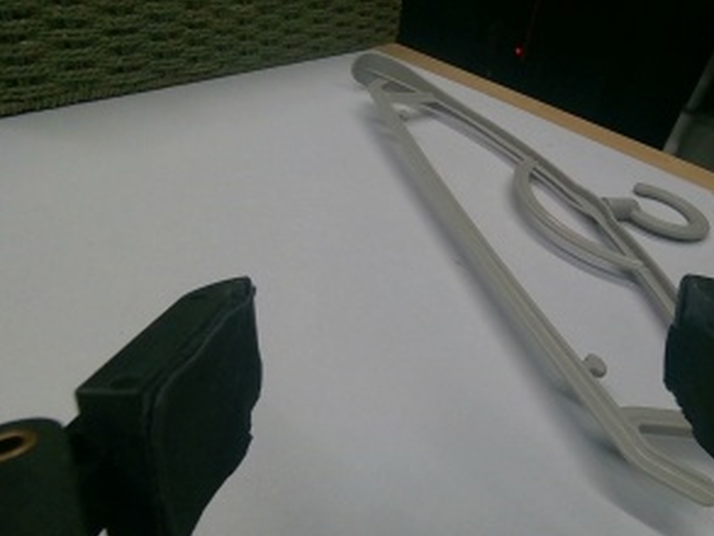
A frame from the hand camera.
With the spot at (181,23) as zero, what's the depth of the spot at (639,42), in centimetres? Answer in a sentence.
Subtracting the depth of the spot at (181,23) from that of the spot at (639,42) gives 104.9cm.
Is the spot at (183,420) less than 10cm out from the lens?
Yep.
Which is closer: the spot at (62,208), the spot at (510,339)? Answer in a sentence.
Comparing the spot at (62,208) with the spot at (510,339), the nearer to the camera is the spot at (510,339).
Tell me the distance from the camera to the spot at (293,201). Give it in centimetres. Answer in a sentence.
The depth of the spot at (293,201) is 29.2cm.
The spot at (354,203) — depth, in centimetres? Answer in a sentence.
The range from the camera to the spot at (354,203) is 29.7cm.
